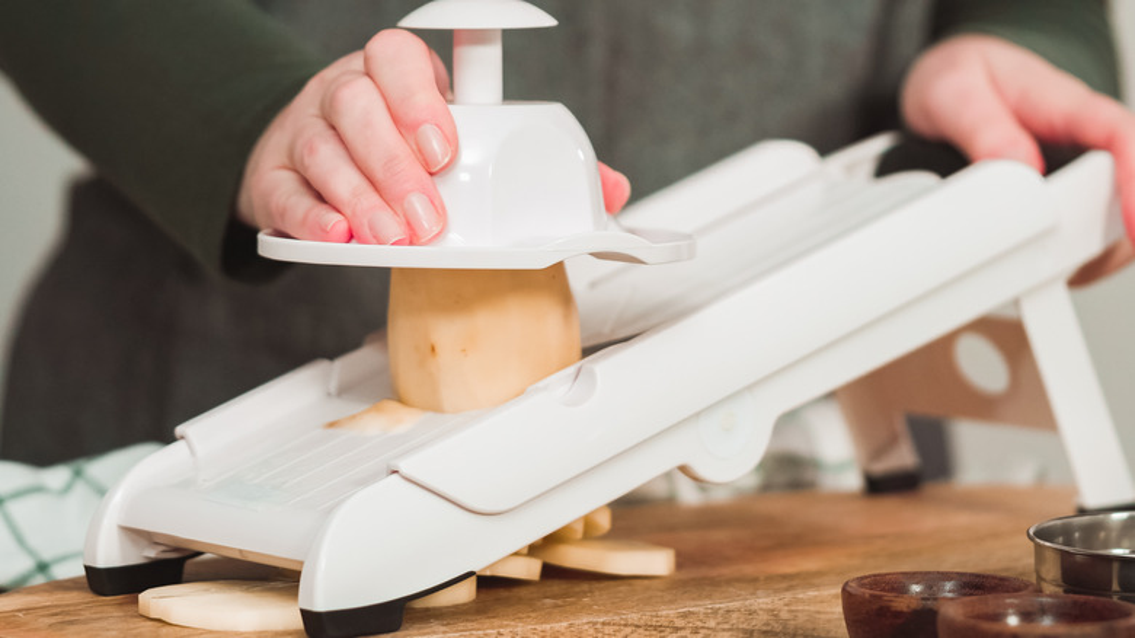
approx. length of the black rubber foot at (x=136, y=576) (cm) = 3.8
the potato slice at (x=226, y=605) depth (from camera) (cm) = 63.0
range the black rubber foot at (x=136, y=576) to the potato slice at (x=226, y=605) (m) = 0.057
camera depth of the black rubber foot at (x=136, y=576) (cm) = 67.2
